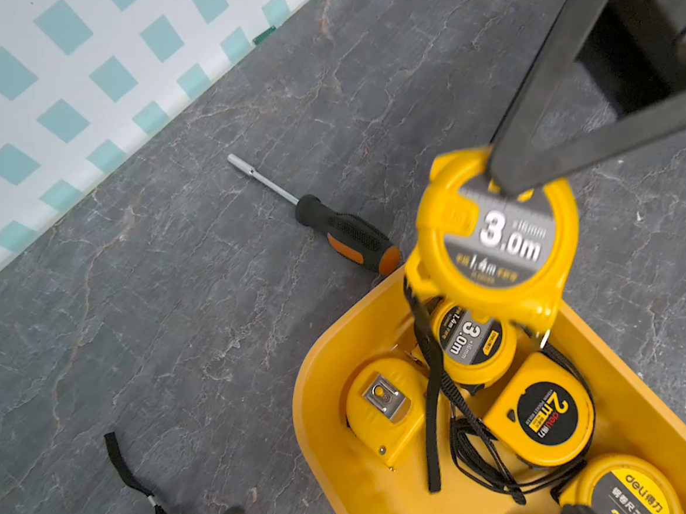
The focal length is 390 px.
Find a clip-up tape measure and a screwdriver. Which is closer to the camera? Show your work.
Clip-up tape measure: at (493, 253), depth ≈ 12.2 cm
Screwdriver: at (356, 238), depth ≈ 29.5 cm
Comparison: 12.2 < 29.5
Answer: clip-up tape measure
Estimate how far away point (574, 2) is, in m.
0.11
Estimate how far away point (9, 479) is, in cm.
31.4
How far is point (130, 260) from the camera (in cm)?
36.1
